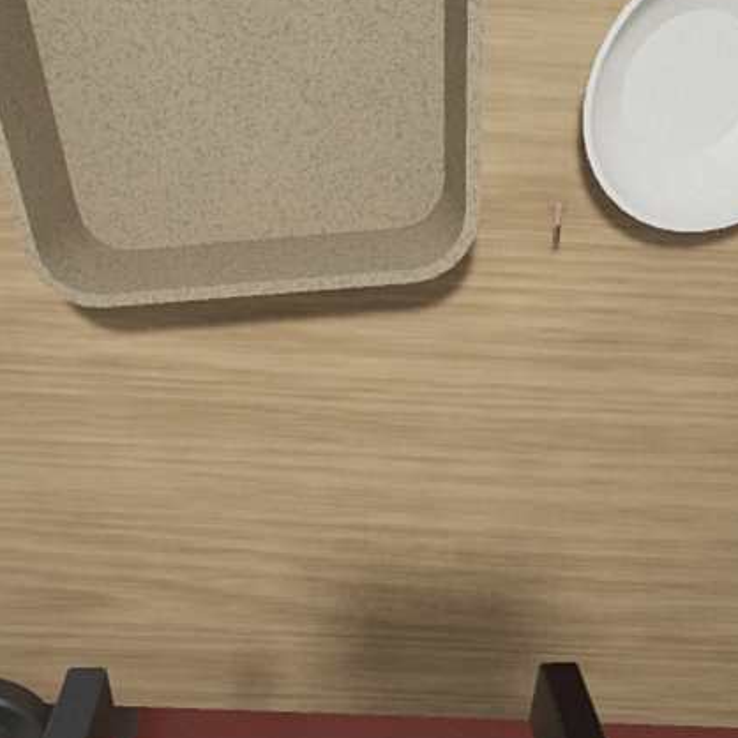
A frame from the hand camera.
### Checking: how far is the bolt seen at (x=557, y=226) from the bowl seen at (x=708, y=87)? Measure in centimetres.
9.3 centimetres

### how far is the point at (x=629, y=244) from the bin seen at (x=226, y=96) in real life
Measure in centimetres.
22.5 centimetres

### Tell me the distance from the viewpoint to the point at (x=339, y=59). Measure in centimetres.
36.8 centimetres

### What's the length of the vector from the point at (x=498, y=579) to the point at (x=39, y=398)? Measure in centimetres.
32.7 centimetres

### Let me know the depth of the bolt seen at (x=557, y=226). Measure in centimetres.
40.9 centimetres

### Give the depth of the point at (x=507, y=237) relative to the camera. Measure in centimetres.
41.6 centimetres

